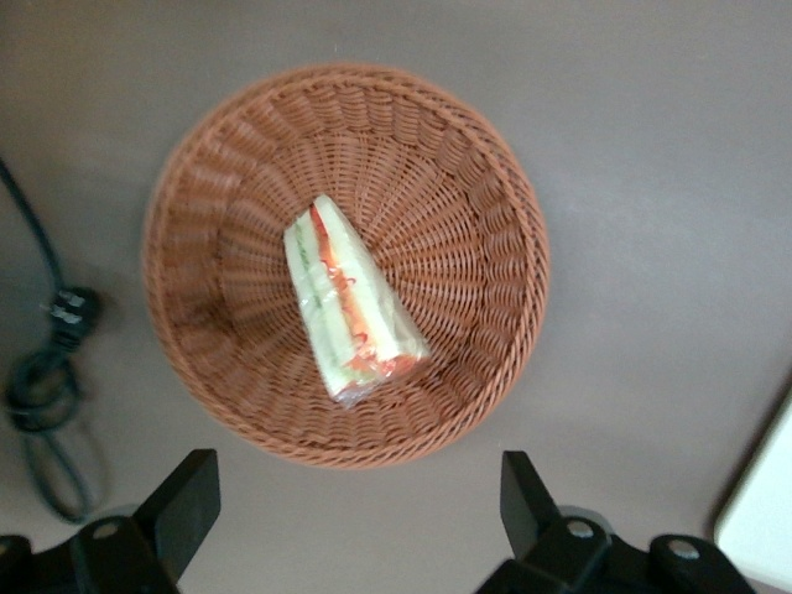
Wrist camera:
Q1. How far is the round reddish-brown basket at (495,186) in front of your fingers, counting only the gripper's forward direction, in mm?
A1. 191 millimetres.

Q2. How far is the sandwich at (347,303) in front of your fingers, counting only the gripper's forward direction, in mm?
A2. 139 millimetres.

Q3. Tell me the sideways distance I'd have to cover to line up with the sandwich at (347,303). Measure in mm.
A3. 19 millimetres to the left.

Q4. What left-right shift would put the TCP in line with the round reddish-brown basket at (495,186), in mm?
A4. 80 millimetres to the right.

Q5. Does the robot need to move its hand up or down, as its camera sees things, to point at the sandwich at (347,303)?
A5. Up.

Q6. by how far is the round reddish-brown basket at (495,186) above or below the gripper axis in the wrist cam image
Measure in mm.
A6. 104 millimetres up.

